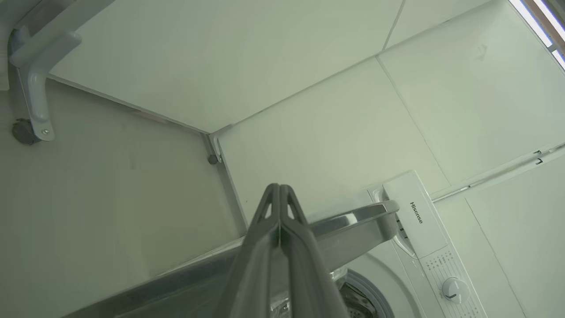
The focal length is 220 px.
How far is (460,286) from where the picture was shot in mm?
396
